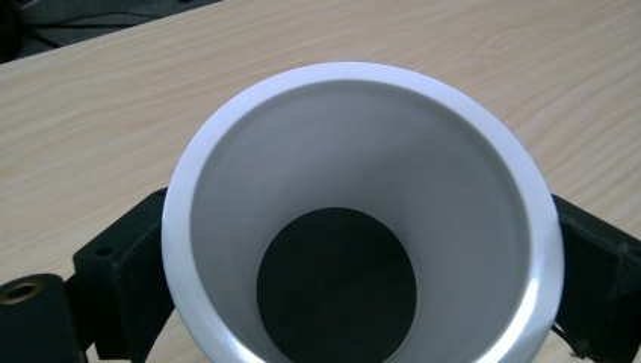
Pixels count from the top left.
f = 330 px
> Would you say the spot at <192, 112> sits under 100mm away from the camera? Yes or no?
no
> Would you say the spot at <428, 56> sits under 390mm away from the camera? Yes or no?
yes
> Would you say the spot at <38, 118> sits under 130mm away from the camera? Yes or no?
no
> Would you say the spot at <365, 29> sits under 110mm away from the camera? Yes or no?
no
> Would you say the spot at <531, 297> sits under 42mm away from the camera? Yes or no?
no
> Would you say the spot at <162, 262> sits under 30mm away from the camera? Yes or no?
no
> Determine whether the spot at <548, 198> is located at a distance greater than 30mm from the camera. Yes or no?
yes
